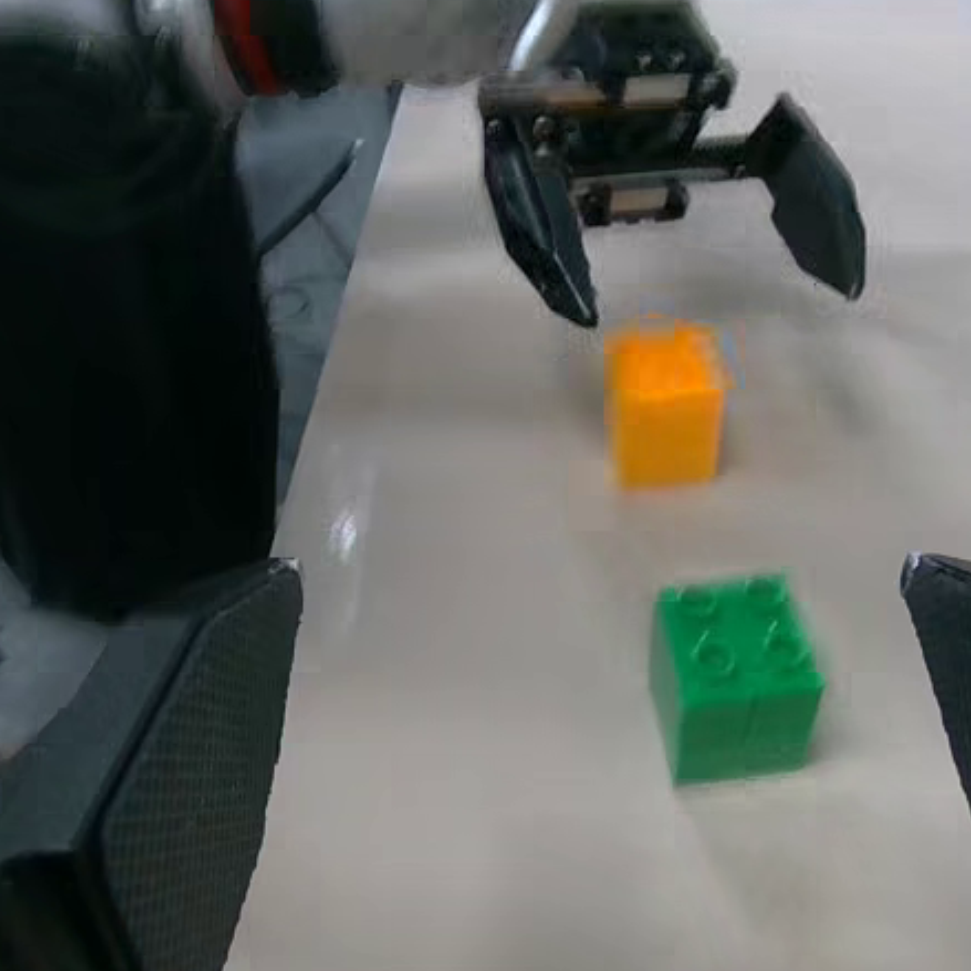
Q1. Hit the yellow-orange cube at (669,383) sideways toward the farthest side edge of the frame. Which way is that, left or right?
(1) left
(2) right
A1. (1) left

Q2. Should a centred tool travel towards or away from the right side of the frame to grab the green cube at (737,684)?
(1) towards
(2) away from
A2. (1) towards

Q3. Sorting by position in the frame with the lowest in the image listed first, which of the yellow-orange cube at (669,383) or the green cube at (737,684) comes first?
(1) the yellow-orange cube
(2) the green cube
A3. (2) the green cube

